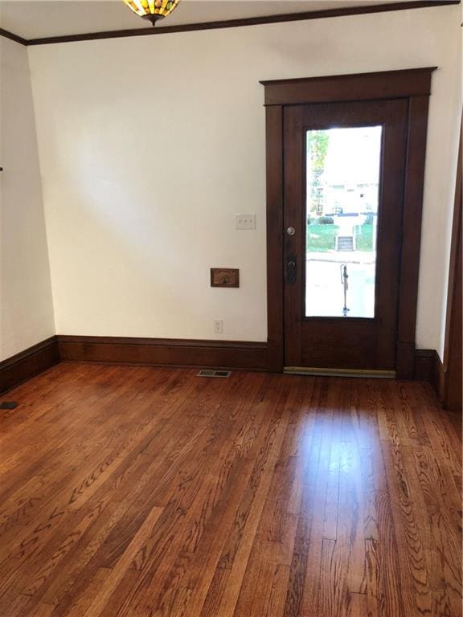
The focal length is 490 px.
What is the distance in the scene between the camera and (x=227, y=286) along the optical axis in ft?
13.0

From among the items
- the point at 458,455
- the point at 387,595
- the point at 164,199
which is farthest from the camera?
the point at 164,199

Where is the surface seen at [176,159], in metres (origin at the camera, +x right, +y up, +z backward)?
(-0.43, 1.16, -3.84)

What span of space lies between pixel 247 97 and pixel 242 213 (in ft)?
2.75

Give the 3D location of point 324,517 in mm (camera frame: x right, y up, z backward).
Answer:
(420, -946, -2227)

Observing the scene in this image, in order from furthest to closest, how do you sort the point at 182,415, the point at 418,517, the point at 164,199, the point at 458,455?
the point at 164,199 > the point at 182,415 > the point at 458,455 > the point at 418,517

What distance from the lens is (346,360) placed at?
3881mm

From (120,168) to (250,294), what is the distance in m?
1.46

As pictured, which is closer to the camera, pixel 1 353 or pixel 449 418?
pixel 449 418

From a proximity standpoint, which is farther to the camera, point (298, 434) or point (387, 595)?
point (298, 434)

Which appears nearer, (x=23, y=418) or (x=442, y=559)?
(x=442, y=559)

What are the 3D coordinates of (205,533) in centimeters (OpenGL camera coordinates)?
(-11, -98, -214)

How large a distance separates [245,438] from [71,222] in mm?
2418

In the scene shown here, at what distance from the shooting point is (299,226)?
376 centimetres

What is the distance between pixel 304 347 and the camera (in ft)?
12.9

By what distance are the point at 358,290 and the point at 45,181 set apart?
8.94 feet

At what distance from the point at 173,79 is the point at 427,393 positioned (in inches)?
117

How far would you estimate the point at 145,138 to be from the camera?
386 centimetres

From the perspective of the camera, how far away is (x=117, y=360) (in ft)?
14.2

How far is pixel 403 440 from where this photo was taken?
2.88 m

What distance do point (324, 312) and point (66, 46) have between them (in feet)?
9.49

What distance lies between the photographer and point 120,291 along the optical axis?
420cm

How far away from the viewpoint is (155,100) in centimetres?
378
